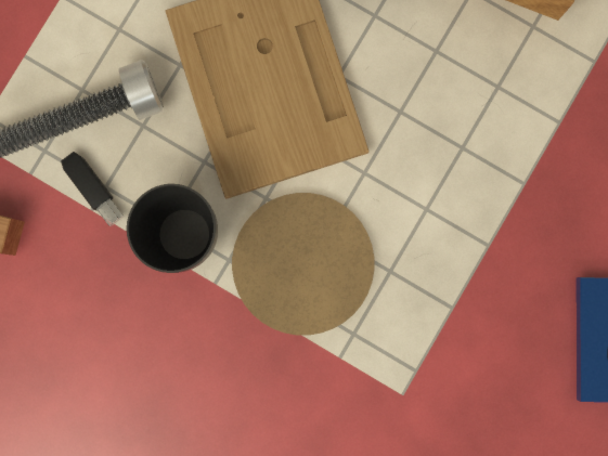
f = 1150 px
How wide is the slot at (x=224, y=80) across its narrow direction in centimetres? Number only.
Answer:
2
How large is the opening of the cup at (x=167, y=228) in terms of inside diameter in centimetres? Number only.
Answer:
5
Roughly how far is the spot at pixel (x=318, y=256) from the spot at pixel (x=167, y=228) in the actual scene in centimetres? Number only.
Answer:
11
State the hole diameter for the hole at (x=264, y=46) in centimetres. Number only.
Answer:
1
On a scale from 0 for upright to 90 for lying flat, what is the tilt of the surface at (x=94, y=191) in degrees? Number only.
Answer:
90
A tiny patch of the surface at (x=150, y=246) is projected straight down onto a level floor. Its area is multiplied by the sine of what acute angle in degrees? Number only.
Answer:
10
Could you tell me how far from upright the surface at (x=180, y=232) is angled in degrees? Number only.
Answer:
90
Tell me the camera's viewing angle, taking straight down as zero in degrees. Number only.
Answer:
3
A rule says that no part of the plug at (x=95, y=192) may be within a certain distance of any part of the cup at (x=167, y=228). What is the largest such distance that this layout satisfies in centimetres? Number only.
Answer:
2
